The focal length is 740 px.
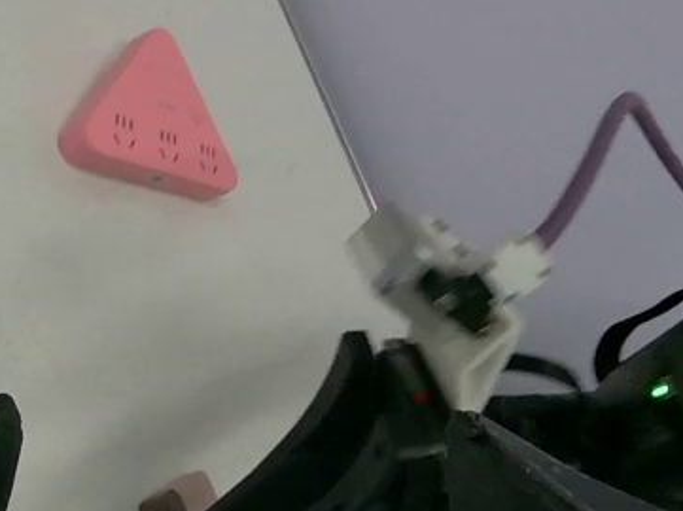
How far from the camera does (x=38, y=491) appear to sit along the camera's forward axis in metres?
0.388

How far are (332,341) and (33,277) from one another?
0.312 meters

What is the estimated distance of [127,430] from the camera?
1.494 feet

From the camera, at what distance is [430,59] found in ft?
2.876

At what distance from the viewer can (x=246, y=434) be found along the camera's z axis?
21.43 inches

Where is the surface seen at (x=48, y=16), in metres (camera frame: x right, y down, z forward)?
(-0.217, -0.177, 0.545)

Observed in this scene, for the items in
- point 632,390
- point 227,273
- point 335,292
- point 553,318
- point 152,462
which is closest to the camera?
point 632,390

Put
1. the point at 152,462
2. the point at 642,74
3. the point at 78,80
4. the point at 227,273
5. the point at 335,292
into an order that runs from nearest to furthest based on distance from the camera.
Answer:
the point at 152,462 < the point at 78,80 < the point at 227,273 < the point at 335,292 < the point at 642,74

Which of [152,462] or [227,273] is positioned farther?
[227,273]

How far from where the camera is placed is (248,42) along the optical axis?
773 millimetres

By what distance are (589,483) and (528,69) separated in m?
0.776

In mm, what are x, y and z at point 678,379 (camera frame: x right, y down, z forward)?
(106, 40, 244)

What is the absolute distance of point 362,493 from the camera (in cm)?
26.9

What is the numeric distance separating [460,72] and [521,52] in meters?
0.067

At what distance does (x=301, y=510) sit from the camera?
0.293 meters

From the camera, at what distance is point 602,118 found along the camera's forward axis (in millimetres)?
786

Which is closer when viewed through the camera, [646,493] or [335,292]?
[646,493]

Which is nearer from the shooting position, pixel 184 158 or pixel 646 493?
pixel 646 493

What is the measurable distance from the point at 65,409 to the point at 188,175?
211mm

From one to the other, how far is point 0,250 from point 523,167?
585mm

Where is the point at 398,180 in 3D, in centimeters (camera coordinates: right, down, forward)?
(6.6, -8.8, 91.8)

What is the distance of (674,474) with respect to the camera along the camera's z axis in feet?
0.834

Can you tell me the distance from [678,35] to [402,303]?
0.636 metres
